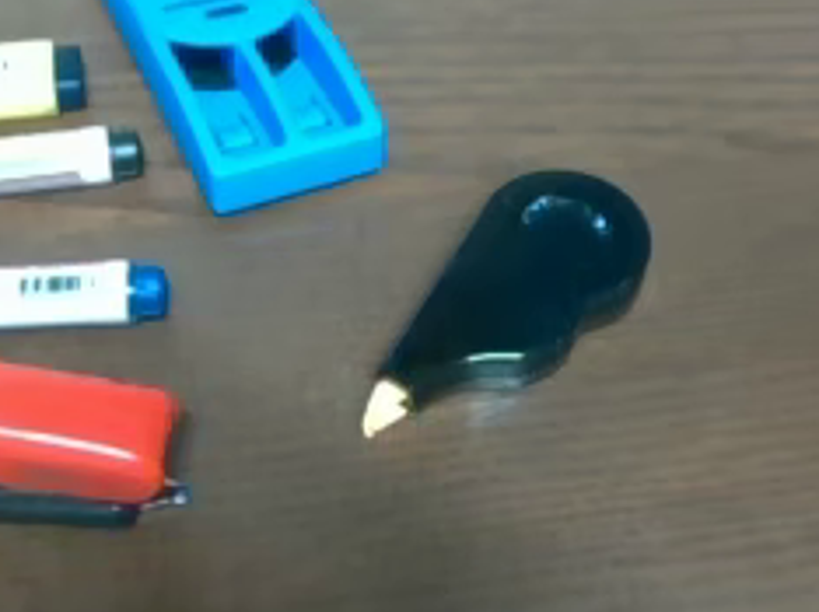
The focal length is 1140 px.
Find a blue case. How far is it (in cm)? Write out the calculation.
Position in the image: (239, 54)
Opposite edges: (151, 83), (309, 1)
Apparent size = √((309 - 151)² + (83 - 1)²) = 178 px
True size ≈ 5.4 cm
Depth = focal length · true size / apparent size = 1140 · 5.4 / 178 = 34.6 cm
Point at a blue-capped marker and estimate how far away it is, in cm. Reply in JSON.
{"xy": [113, 292], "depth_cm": 27.9}
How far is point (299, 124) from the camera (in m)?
0.325
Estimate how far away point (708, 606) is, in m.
0.244
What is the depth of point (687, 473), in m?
0.268
